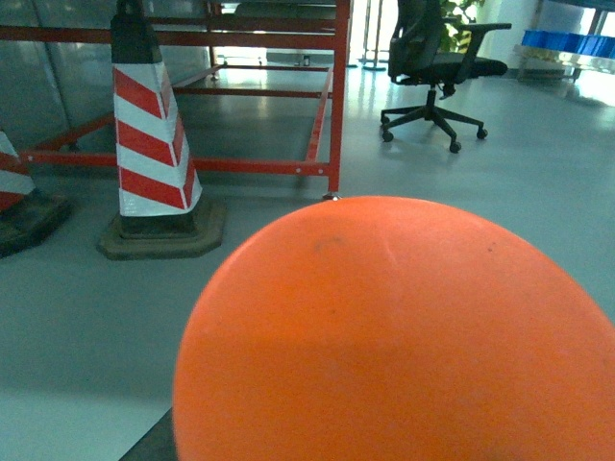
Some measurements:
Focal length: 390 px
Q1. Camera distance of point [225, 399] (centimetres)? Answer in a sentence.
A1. The estimated depth of point [225, 399] from the camera is 6.8 centimetres.

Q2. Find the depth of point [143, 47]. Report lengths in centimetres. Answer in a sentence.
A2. From the lens, point [143, 47] is about 98.3 centimetres away.

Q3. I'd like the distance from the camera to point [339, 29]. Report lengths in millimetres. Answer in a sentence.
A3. The depth of point [339, 29] is 1180 millimetres.

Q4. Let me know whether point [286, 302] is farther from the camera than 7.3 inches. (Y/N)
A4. N

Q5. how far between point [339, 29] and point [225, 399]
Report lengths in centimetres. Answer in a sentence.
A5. Between point [339, 29] and point [225, 399], the distance is 130.4 centimetres.

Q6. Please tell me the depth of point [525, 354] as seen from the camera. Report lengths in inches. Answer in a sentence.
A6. Measured from the camera, point [525, 354] is 2.7 inches away.

